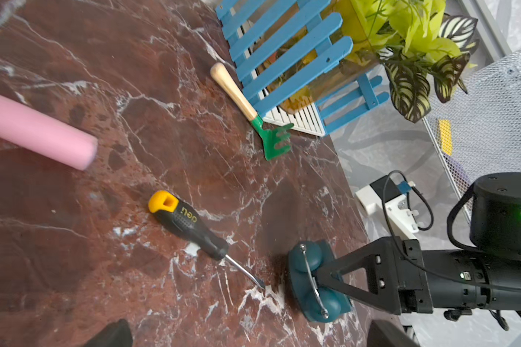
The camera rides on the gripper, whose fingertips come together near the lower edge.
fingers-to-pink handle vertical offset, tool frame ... 5.9 cm up
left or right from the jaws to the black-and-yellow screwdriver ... Left
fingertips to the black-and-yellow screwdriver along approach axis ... 11.8 cm
